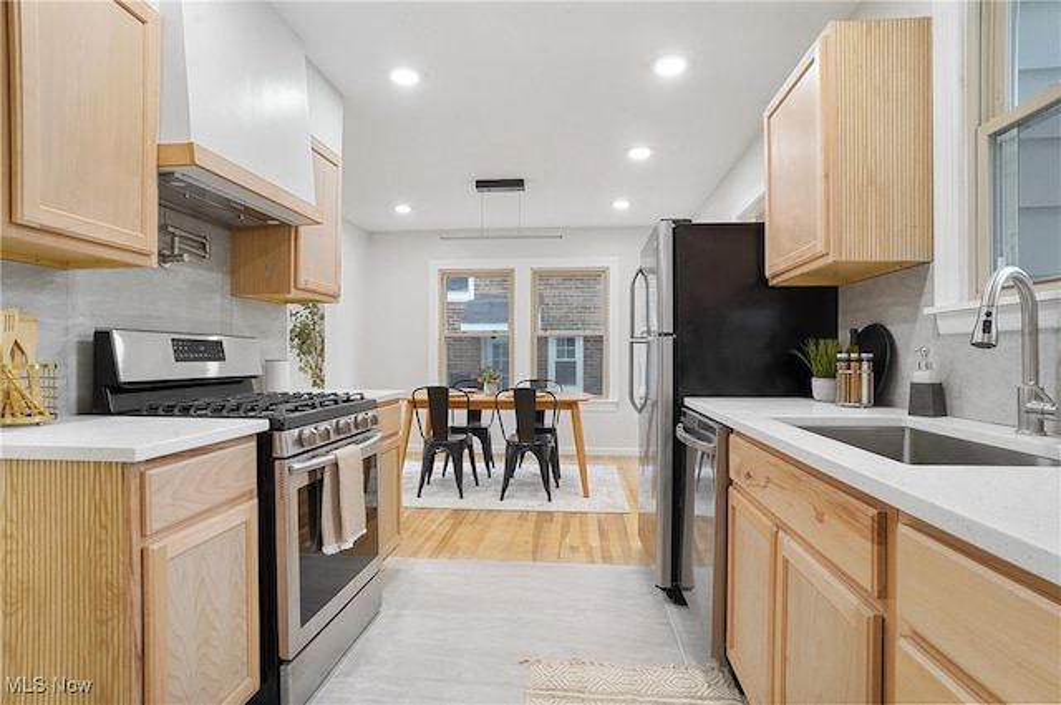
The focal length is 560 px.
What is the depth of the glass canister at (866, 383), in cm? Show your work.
Endpoints: (867, 353), (867, 407)
Actual size ≈ 19.4 cm
Size in the image = 407 - 353 = 54 px
Distance = focal length * actual size / size in the image = 560 * 19.4 / 54 = 201.2 cm
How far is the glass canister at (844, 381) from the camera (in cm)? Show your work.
Endpoints: (844, 352), (842, 405)
Actual size ≈ 19.6 cm
Size in the image = sqrt((844 - 842)^2 + (405 - 352)^2) = 53 px
Distance = focal length * actual size / size in the image = 560 * 19.6 / 53 = 207.1 cm
